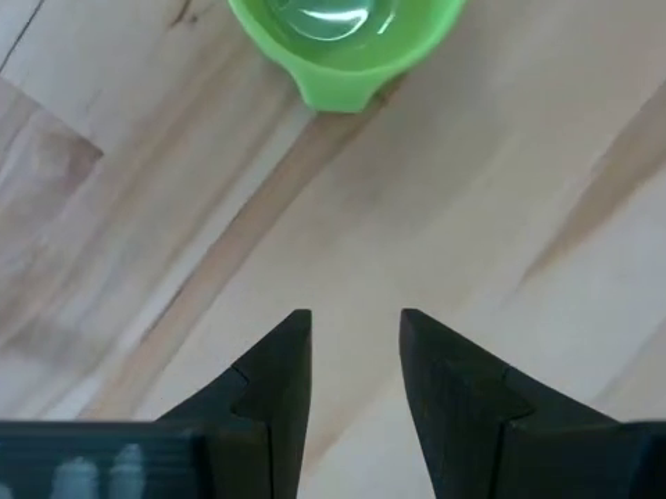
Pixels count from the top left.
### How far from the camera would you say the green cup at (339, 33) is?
0.142 metres.

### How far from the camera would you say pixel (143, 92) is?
0.136 metres.

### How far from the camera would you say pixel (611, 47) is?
0.165 metres.

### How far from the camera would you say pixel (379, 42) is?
0.143 metres.

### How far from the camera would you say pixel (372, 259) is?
0.166 metres.

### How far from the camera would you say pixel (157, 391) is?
0.162 metres.

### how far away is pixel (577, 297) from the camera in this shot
0.190 metres.

